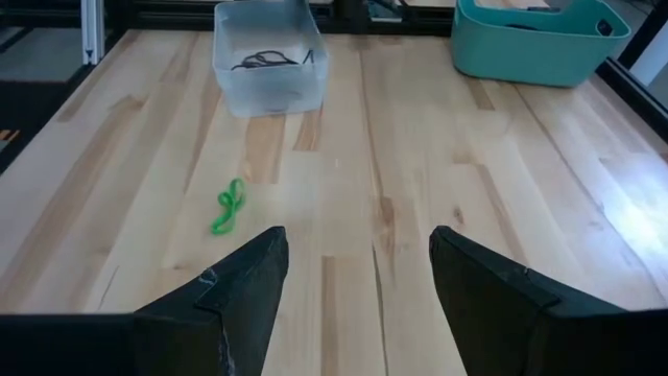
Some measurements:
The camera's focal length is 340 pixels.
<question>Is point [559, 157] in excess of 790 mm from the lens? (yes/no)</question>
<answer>No</answer>
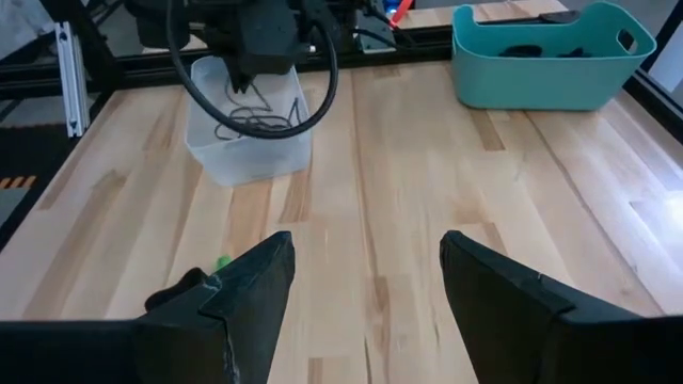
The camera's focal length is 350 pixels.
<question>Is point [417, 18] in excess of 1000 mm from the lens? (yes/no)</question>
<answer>No</answer>
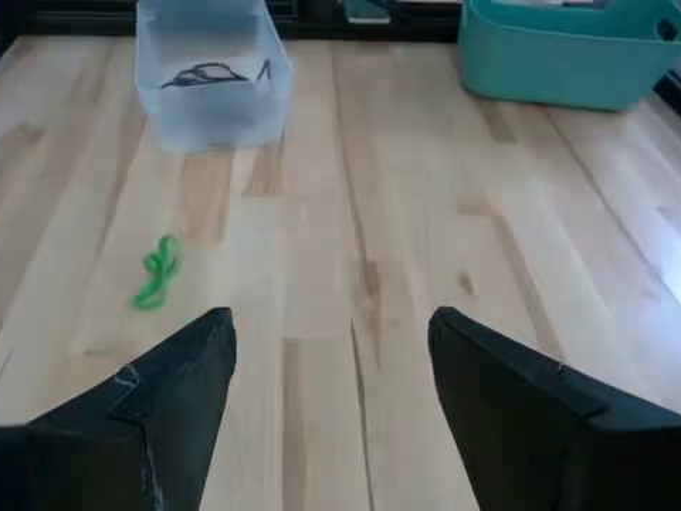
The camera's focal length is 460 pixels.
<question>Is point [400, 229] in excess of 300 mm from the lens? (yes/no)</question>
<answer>Yes</answer>
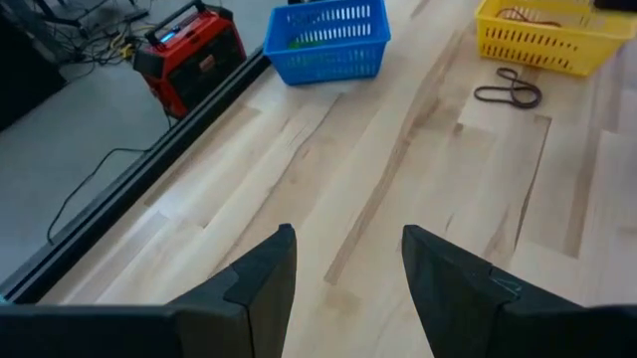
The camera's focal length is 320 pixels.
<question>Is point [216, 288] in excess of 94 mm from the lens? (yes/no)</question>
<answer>No</answer>
